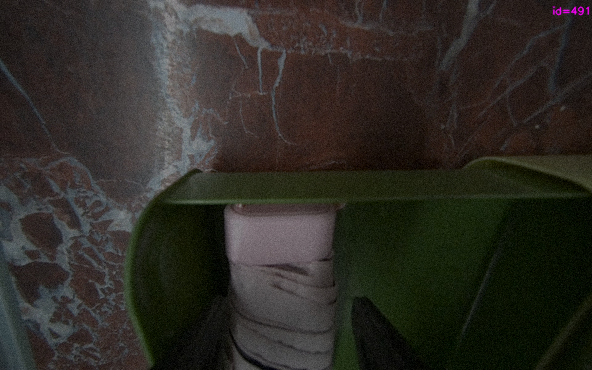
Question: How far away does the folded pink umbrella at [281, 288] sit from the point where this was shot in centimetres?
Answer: 9.5 cm

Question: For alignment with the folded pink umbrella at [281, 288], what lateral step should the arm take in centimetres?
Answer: Left by 0.4 cm

